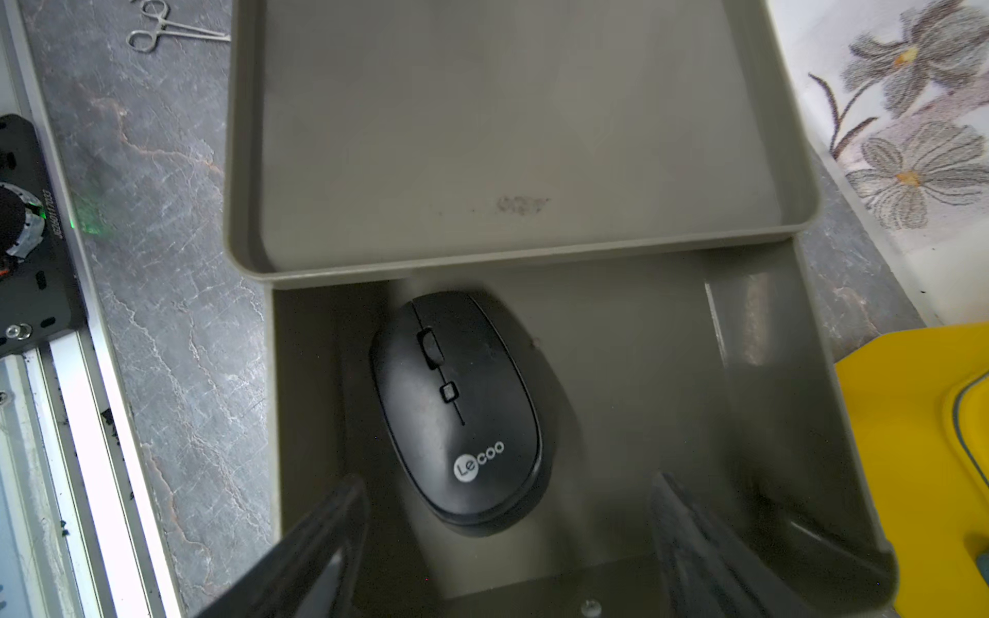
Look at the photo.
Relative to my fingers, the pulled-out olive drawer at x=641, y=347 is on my right.
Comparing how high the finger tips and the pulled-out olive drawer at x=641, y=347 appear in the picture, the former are lower.
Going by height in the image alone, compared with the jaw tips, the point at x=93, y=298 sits higher.
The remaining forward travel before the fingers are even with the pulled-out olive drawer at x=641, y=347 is 8.3 centimetres.
